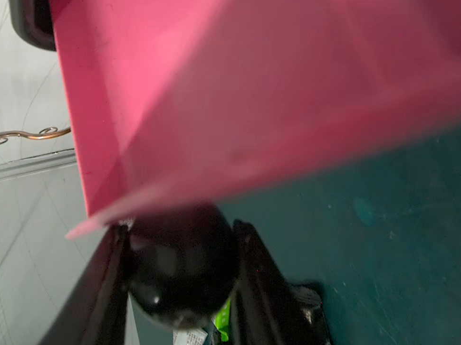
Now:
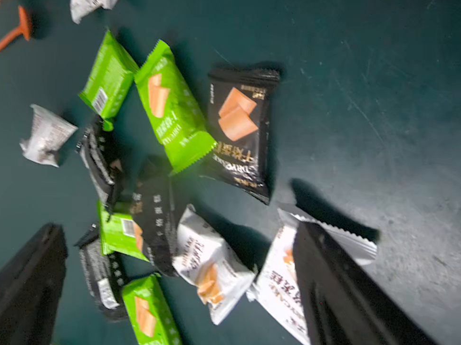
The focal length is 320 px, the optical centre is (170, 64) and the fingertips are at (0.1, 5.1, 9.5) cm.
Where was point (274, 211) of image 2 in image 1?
out of view
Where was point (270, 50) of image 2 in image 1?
[310, 270]
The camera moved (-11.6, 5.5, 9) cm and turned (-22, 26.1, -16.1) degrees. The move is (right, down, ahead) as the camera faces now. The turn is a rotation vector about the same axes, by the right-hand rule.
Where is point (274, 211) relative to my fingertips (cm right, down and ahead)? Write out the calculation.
Same point in image 1: out of view, so can't triangulate
Depth ≈ 21.3 cm
Right of the camera ≈ 6.9 cm
Down from the camera ≈ 9.2 cm
Offset = (right, down, depth) - fingertips = (6.9, 9.2, 21.3) - (0.1, 5.1, 9.5) = (6.8, 4.1, 11.8) cm
Would the fingertips close on that exact spot? no
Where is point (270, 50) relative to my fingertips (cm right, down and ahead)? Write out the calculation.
Same point in image 1: (310, 270)
Lens distortion: small
With the camera's turn undone = (310, 270) rotated by (22, -26.1, 16.1) degrees = (114, 125)
Shift in x = 114 - 270 = -156 px
Pixels from centre = 114 - 170 = -56 px
Depth = (focal length × move right - pixels from centre × move ahead) / shift = (320 × (-11.6) - (-56) × 9) / (-156) = (-3712 - (-504)) / (-156) = -3208 / (-156) = 20.6 cm
Right of the camera = (x - centre x) × depth / focal length = (270 - 170) × 20.6 / 320 = 6.4 cm
Down from the camera = (y - centre y) × depth / focal length = (50 - 64) × 20.6 / 320 = -0.9 cm
Offset = (right, down, depth) - fingertips = (6.4, -0.9, 20.6) - (0.1, 5.1, 9.5) = (6.3, -6.0, 11.1) cm
Would the fingertips close on that exact spot? no
